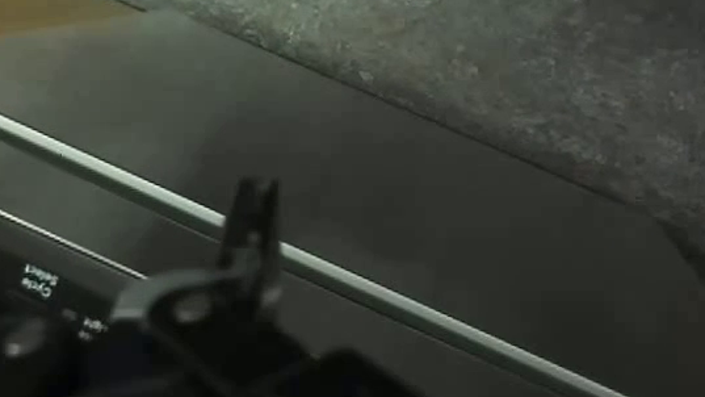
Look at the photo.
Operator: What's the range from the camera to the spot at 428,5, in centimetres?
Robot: The spot at 428,5 sits about 121.2 centimetres away.
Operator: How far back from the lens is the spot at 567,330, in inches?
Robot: Close to 23.2 inches.
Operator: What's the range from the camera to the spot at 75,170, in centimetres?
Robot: 51.4 centimetres or so.
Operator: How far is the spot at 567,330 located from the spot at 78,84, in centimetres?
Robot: I get 36.0 centimetres.
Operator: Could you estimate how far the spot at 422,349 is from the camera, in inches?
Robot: Roughly 18.2 inches from the viewpoint.
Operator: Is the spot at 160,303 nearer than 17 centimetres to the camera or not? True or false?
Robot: True.
